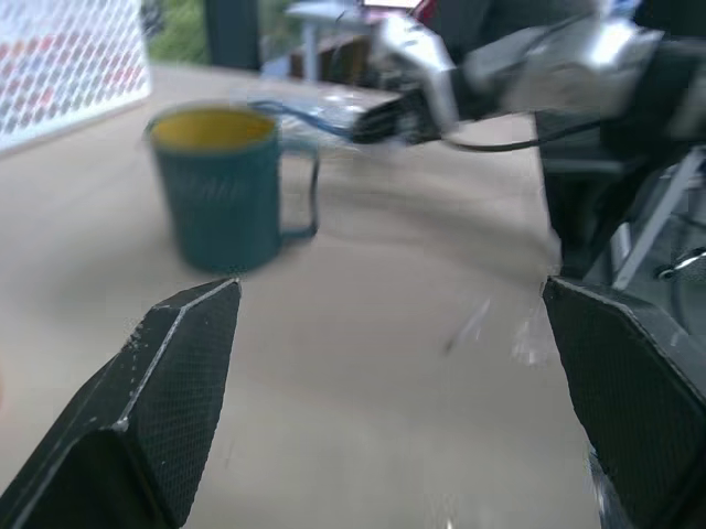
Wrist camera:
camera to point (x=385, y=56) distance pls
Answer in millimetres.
343 mm
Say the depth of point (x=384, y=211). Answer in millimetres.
367 mm
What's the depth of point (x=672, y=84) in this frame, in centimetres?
28.0 cm
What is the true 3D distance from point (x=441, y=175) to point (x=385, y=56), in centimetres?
12.7 cm
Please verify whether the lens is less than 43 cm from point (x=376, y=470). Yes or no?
yes
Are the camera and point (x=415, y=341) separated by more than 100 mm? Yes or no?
yes
